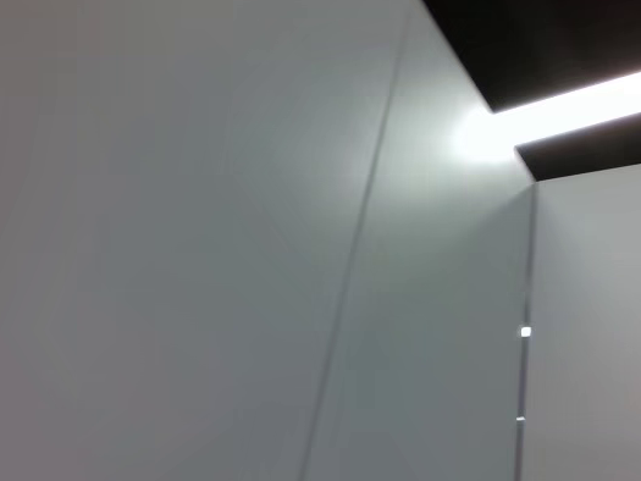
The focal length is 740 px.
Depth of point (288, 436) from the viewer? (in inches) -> Around 24.1 inches
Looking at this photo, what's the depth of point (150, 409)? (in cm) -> Around 50.4 centimetres
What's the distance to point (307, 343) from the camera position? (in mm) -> Around 650 millimetres
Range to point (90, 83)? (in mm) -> Around 504 millimetres
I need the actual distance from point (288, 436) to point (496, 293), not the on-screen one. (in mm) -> Around 472 millimetres
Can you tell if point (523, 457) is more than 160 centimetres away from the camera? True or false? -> False
